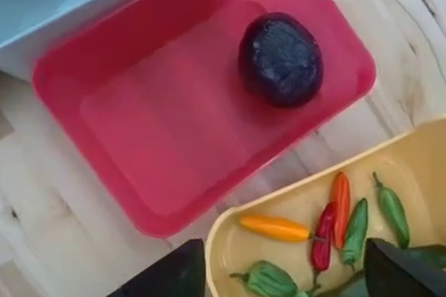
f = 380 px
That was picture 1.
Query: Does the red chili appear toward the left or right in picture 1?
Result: right
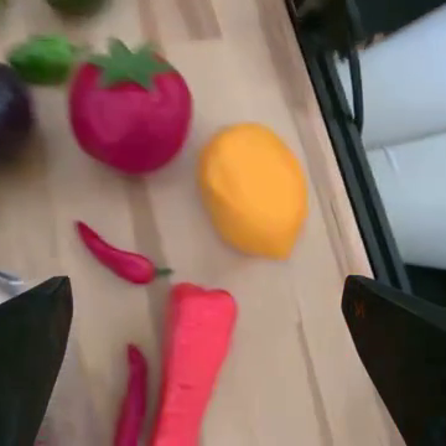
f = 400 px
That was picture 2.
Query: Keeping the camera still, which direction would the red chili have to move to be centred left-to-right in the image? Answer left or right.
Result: right
